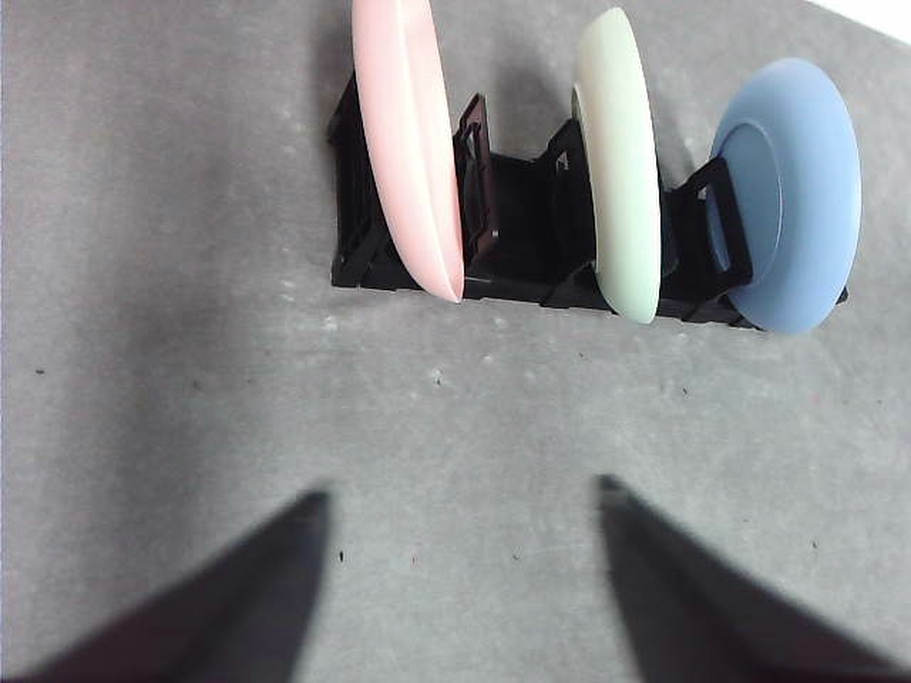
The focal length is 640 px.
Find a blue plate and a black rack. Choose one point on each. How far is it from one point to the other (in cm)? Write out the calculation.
Blue plate: pixel (786, 141), depth ≈ 40.7 cm
Black rack: pixel (527, 209), depth ≈ 48.5 cm
Gap across the image ≈ 15.7 cm
Depth gap = 48.5 - 40.7 = 7.8 cm
Total distance = √(gap across the image² + depth gap²) = √(15.7² + 7.8²) = 17.5 cm
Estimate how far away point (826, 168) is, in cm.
38.1
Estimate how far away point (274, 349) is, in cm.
38.0
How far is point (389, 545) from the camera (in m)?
0.373
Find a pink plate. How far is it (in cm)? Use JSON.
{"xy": [396, 56], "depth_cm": 27.3}
